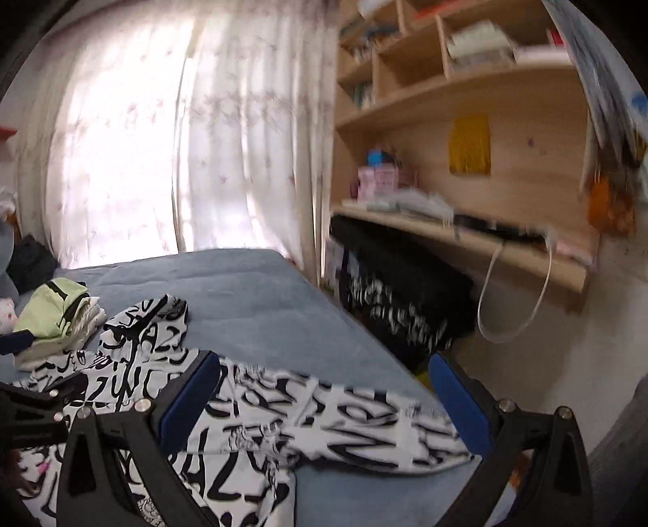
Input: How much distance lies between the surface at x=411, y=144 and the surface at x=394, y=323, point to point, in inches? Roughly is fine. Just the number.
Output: 31
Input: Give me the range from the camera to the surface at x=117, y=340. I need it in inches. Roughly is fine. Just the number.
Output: 18
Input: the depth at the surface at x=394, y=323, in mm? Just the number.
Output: 779
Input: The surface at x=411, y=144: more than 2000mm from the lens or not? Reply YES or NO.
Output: NO
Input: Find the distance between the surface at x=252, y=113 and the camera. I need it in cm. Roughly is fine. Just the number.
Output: 105
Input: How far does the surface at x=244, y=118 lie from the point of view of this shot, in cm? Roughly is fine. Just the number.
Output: 106
